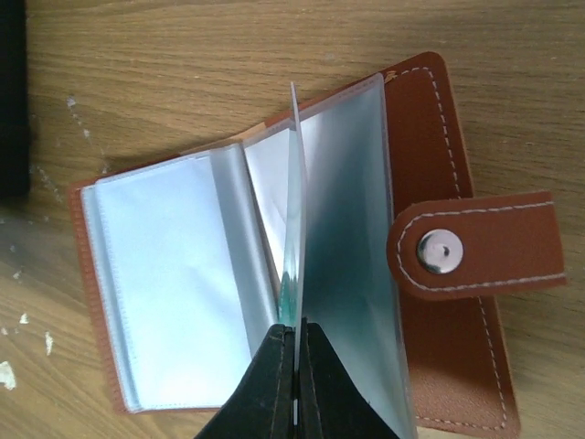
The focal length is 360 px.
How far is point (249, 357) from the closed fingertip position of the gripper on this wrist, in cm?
4.2

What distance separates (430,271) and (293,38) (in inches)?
3.67

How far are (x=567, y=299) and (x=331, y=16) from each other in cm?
11.2

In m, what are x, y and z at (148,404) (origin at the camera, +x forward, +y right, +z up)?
(0.145, -0.059, -0.075)

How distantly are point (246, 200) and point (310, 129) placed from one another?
3.4 centimetres

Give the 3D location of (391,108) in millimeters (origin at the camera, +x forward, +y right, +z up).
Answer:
(103, 28, 32)

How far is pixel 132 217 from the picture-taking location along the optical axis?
140 millimetres

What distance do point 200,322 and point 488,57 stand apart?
130mm

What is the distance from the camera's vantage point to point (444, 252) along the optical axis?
0.077 metres

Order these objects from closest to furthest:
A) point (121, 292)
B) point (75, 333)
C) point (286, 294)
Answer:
point (286, 294), point (121, 292), point (75, 333)

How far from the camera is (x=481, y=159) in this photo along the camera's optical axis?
104mm

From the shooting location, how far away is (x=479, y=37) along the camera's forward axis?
0.101m

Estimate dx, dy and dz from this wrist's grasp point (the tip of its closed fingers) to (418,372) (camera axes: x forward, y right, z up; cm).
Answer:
(1.1, 3.7, -1.3)

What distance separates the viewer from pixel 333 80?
0.120 metres

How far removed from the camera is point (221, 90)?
0.455ft

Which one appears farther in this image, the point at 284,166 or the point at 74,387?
the point at 74,387

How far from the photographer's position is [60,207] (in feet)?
0.611

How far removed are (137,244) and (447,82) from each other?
123 millimetres

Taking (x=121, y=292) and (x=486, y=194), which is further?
(x=121, y=292)

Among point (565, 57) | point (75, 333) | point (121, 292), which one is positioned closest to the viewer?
point (565, 57)

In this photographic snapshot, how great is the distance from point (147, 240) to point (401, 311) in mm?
97

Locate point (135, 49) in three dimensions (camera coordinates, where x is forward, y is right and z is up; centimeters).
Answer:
(15.5, -6.9, 7.5)

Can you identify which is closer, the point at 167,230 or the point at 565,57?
the point at 565,57

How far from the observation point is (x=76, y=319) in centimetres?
19.0

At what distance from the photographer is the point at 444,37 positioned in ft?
0.345

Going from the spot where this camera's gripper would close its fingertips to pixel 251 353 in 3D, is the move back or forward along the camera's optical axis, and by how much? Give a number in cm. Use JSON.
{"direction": "forward", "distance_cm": 3.5}

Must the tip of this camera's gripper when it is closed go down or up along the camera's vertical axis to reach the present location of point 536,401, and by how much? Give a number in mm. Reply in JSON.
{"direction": "down", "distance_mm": 20}
